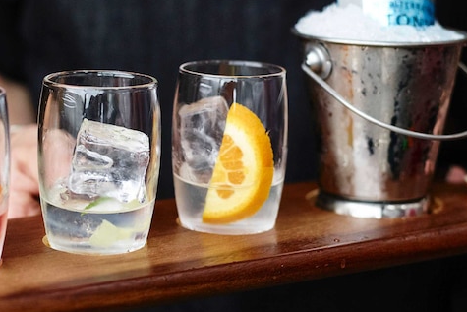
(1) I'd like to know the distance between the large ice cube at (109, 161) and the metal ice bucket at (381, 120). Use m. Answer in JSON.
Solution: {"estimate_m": 0.173}
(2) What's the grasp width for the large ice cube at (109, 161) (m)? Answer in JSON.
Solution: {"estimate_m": 0.040}
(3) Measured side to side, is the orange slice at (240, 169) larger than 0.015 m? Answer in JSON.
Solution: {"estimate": true}
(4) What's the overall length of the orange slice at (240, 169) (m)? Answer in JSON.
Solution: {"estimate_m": 0.061}
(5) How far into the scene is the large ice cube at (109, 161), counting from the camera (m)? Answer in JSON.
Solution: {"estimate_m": 0.720}
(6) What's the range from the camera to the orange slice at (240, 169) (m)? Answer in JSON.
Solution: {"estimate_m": 0.756}
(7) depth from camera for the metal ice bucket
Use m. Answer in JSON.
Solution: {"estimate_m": 0.799}
